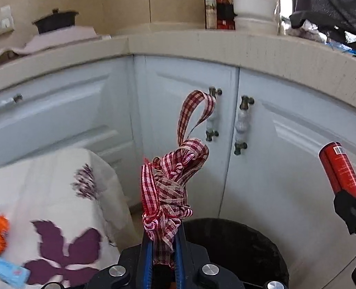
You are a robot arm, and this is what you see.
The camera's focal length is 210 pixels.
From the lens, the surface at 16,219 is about 7.4 inches away.
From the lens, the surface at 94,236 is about 7.2 inches away.
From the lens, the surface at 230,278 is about 2.6 inches away.
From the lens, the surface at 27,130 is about 19.9 inches away.
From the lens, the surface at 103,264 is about 6.2 inches away.
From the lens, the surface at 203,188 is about 22.5 inches away.
